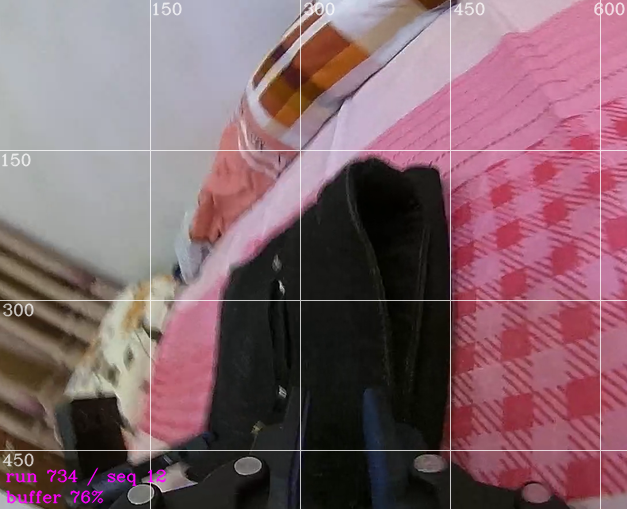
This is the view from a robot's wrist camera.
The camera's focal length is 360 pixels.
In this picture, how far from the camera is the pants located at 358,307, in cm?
Around 14.1cm.
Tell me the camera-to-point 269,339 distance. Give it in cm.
It's 20.1cm away.
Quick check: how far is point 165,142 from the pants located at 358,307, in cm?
It comes to 77.1cm.
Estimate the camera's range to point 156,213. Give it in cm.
Depth: 94.6cm.
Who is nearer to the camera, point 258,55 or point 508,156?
Point 508,156 is closer to the camera.
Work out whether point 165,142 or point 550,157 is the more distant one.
Point 165,142.
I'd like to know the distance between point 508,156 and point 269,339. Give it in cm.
I get 16.2cm.
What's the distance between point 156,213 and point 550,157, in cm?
I'd say 99.1cm.
